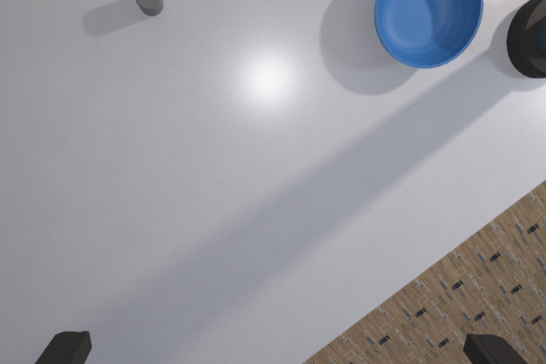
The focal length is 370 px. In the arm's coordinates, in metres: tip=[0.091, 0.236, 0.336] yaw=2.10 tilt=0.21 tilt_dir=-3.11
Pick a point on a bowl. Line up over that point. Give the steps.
Bowl: pixel (427, 29)
Spot straight below the gripper: (221, 166)
Gap right in the image: about 0.222 m
Gap up in the image: about 0.147 m
Image right, in the arm's axes = (cos(yaw), sin(yaw)) = (cos(2.10), sin(2.10)) = (-0.505, 0.863)
Image up, in the arm's axes = (-sin(yaw), cos(yaw)) = (-0.863, -0.505)
Move = gap right * image right + gap up * image up = 0.222 * (-0.505, 0.863) + 0.147 * (-0.863, -0.505) = (-0.239, 0.117) m
New position = tip + move = (0.091, 0.236) + (-0.239, 0.117) = (-0.148, 0.353) m
Length of the move = sqrt((-0.239)^2 + 0.117^2) = 0.266 m
Lined up before the move (within 0.02 m)? 0.266 >= 0.02, so no
